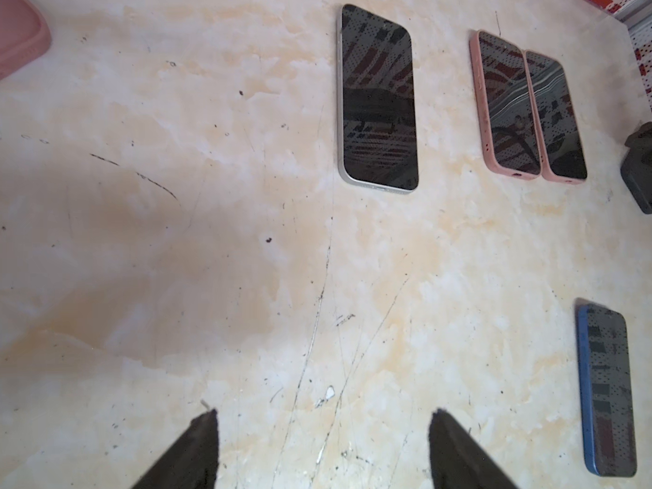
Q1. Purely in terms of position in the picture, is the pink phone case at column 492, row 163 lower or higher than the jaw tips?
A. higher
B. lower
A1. A.

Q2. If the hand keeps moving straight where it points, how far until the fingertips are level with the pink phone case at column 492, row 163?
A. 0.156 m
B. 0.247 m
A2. B.

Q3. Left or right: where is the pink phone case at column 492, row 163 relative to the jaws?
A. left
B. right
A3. B.

